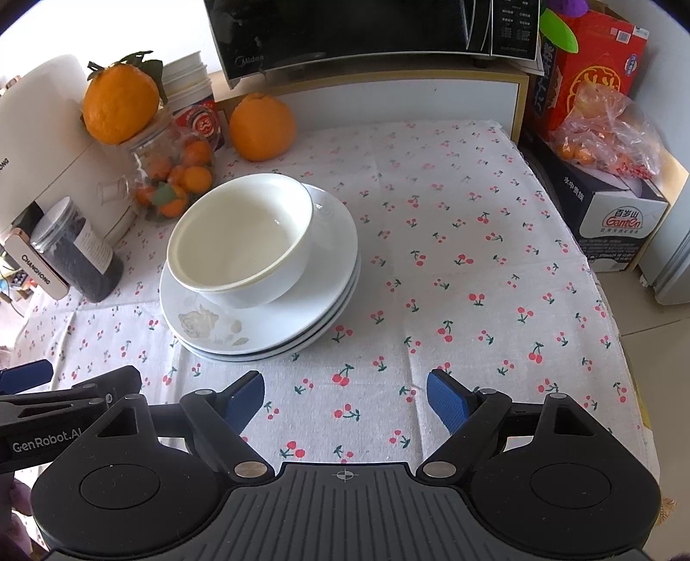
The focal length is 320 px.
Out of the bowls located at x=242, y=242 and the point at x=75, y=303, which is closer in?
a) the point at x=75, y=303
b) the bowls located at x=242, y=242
b
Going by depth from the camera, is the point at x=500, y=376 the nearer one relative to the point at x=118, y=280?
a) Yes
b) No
a
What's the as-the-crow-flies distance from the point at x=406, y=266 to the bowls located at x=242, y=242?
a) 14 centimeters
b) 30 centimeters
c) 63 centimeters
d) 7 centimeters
a
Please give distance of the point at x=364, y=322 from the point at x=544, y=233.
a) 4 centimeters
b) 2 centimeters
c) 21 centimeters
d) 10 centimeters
c
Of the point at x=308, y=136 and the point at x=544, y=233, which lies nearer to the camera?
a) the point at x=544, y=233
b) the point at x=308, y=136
a
